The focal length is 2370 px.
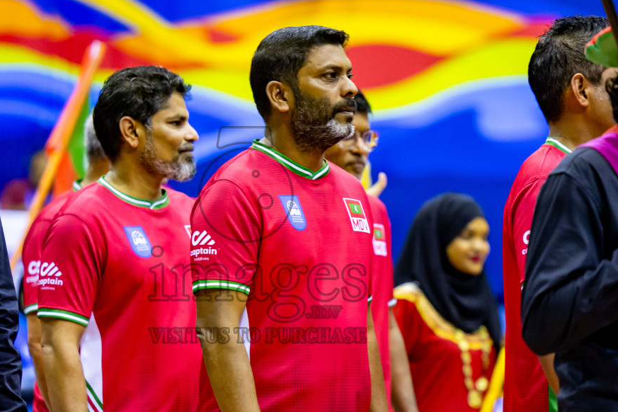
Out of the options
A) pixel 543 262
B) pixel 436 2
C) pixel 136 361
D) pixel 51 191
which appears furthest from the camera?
pixel 436 2

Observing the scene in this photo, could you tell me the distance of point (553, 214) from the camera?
551cm

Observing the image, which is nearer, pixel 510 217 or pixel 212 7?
pixel 510 217

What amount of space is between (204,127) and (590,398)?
13942 mm

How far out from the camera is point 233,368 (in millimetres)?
6601

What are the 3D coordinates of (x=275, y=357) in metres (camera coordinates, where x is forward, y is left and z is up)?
(6.88, 0.10, -0.44)

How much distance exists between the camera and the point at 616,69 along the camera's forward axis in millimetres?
5964

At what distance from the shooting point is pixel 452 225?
12.5 metres

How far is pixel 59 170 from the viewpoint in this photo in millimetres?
13850

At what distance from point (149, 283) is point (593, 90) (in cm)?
181

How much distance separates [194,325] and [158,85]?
119 cm

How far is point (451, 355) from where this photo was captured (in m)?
11.7

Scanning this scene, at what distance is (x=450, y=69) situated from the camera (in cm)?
2041

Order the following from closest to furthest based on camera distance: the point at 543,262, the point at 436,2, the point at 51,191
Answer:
the point at 543,262 → the point at 51,191 → the point at 436,2

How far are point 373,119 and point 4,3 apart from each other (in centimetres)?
329

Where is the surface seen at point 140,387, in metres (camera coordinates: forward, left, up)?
(8.40, 0.60, -0.65)

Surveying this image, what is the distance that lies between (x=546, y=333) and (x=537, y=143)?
48.9ft

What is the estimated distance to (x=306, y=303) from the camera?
6.90 m

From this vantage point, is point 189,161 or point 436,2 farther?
point 436,2

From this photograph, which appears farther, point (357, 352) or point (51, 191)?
point (51, 191)

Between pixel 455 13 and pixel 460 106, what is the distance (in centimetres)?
88

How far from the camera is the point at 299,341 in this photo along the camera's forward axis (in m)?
6.90

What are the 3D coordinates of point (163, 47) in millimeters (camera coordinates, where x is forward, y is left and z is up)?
(19652, 1210, 1319)
